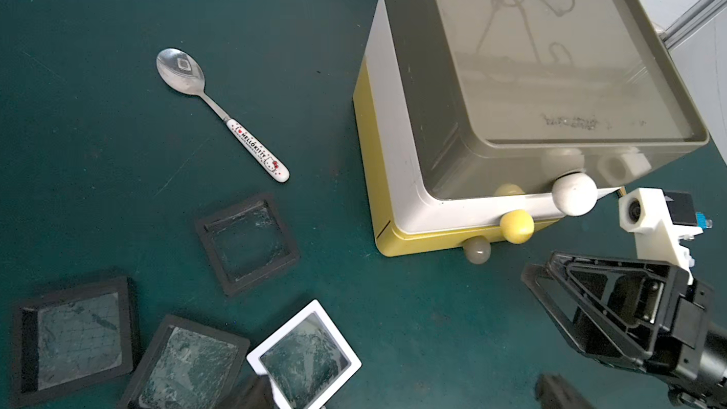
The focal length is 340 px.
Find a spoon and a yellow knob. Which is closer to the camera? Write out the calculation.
Spoon: at (180, 71), depth ≈ 34.6 cm
Yellow knob: at (518, 220), depth ≈ 28.8 cm
Compare the depths: 28.8 < 34.6
Closer to the camera: yellow knob
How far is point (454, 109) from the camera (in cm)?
19.4
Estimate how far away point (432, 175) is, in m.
0.229
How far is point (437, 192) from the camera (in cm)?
22.9
